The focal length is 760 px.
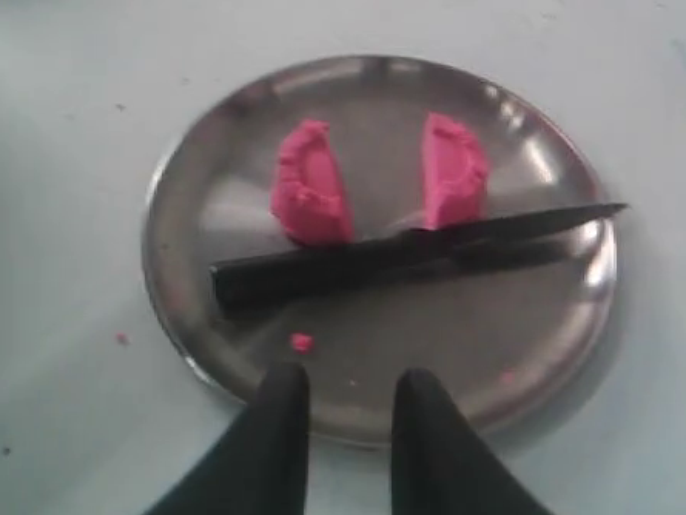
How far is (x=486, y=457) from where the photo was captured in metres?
0.091

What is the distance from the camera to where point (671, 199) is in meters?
0.434

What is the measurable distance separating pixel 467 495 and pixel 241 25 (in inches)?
19.31

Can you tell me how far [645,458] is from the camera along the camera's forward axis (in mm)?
354

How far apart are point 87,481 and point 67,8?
1.137ft

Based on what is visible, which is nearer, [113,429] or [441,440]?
[441,440]

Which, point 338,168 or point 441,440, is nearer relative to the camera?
point 441,440

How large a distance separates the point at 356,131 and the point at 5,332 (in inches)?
8.85

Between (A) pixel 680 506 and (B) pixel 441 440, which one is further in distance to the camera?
(A) pixel 680 506

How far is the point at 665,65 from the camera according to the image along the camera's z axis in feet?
1.621

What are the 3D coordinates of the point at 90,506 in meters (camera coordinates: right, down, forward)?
(-0.113, 0.111, 0.350)

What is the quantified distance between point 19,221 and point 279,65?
19.0 centimetres

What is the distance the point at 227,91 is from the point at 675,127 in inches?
11.14

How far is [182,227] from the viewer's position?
422 mm

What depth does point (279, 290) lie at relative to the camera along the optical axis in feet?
1.304

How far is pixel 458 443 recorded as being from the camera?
95 mm

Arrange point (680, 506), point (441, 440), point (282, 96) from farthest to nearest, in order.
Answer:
point (282, 96) → point (680, 506) → point (441, 440)

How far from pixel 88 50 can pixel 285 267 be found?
0.788ft

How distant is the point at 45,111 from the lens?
48.8cm

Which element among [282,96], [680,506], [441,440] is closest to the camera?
[441,440]

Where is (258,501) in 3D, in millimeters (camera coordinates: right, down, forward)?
(-9, 25, 79)

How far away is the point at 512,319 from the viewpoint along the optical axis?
39.3 cm

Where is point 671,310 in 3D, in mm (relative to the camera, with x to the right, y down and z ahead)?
(170, 27, 395)
